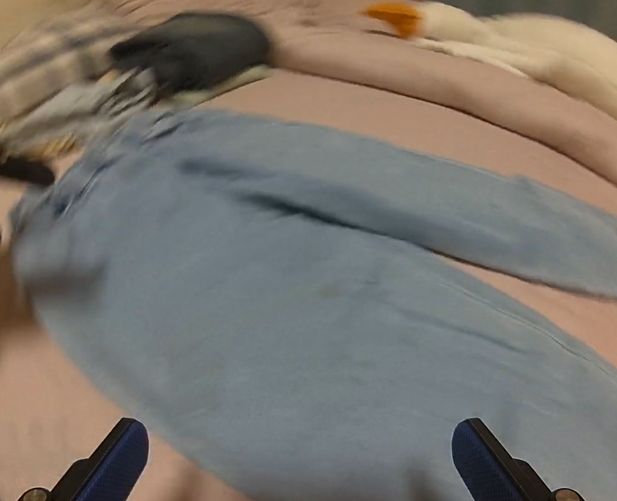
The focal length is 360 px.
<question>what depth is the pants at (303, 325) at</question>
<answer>19.6 cm</answer>
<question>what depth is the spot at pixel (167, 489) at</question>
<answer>13.6 cm</answer>
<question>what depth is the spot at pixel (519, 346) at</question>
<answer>16.9 cm</answer>
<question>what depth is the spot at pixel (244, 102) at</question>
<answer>46.5 cm</answer>
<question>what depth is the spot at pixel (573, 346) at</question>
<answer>16.2 cm</answer>
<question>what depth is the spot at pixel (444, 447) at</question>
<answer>13.9 cm</answer>
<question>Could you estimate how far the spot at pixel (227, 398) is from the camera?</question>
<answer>16.8 cm</answer>
